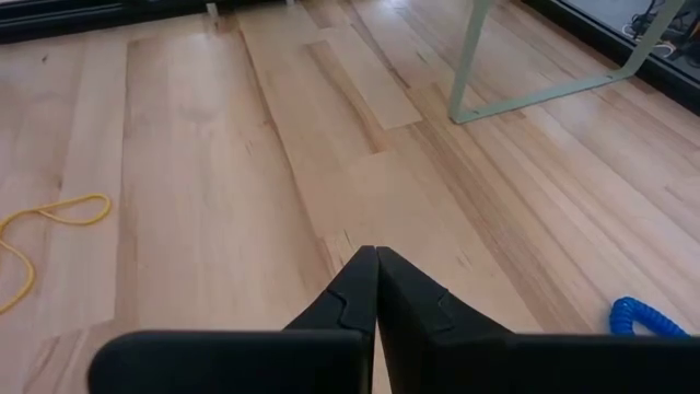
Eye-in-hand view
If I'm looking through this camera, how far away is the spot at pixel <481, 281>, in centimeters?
23.7 cm.
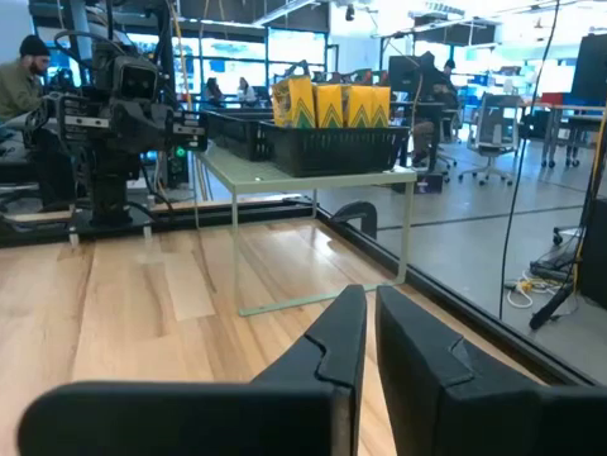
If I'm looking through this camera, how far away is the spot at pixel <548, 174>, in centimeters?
525.3 cm.
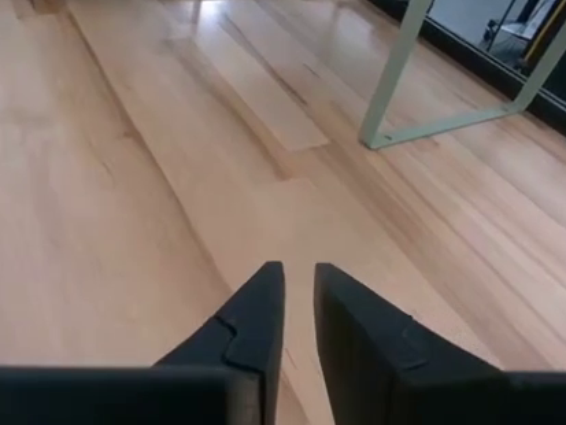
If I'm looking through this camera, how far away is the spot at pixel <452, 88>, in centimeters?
46.8 cm.
